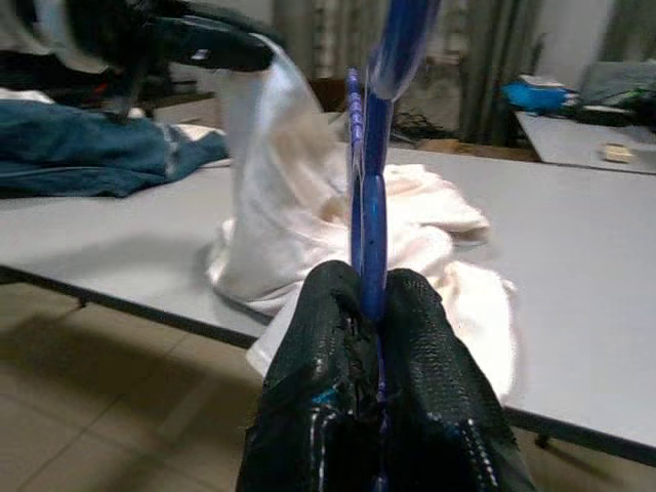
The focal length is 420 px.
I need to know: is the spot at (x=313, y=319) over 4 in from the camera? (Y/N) N
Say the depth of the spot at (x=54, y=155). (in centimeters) 62.2 cm or so.
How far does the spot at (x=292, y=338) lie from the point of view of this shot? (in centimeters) Looks like 7.0 cm.
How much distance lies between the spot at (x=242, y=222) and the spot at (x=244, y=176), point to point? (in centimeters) That's roughly 3.6 cm.
